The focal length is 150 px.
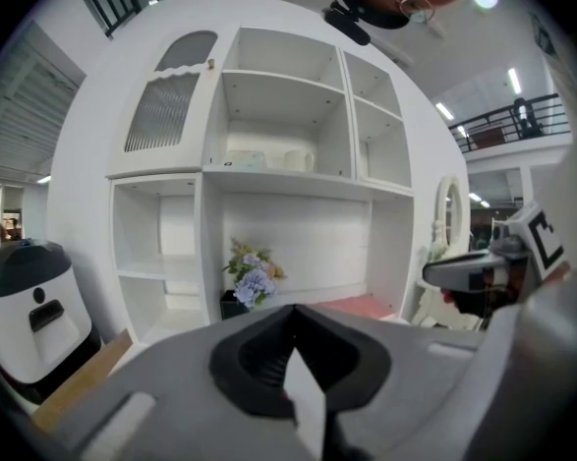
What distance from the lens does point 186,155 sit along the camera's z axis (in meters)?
0.276

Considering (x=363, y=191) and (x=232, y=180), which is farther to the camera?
(x=363, y=191)

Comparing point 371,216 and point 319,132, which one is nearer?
point 319,132

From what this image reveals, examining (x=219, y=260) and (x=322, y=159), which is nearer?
(x=219, y=260)

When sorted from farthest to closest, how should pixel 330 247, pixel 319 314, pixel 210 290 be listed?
pixel 330 247 > pixel 210 290 > pixel 319 314

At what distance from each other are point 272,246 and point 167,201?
0.467 metres

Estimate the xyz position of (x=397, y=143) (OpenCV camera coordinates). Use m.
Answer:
(0.453, -0.365, 0.484)

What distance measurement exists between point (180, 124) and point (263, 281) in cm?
47.2

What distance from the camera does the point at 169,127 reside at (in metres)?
0.261

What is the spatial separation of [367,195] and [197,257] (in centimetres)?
60.1

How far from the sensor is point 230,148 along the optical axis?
52.0cm

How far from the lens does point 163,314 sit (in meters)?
0.440

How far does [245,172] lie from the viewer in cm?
32.8

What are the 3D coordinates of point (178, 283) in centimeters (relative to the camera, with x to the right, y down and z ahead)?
(-45.9, 22.1, 51.2)

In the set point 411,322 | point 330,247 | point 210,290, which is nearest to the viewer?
point 210,290

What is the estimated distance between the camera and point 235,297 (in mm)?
486

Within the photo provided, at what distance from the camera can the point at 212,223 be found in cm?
40.4

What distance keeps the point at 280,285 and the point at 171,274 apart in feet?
1.402

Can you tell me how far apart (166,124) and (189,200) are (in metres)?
0.299

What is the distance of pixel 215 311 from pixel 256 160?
0.467 m

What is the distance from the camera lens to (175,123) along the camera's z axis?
264 millimetres

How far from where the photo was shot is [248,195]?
56.2cm

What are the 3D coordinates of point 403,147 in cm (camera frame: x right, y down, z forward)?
(45.9, -33.1, 46.2)
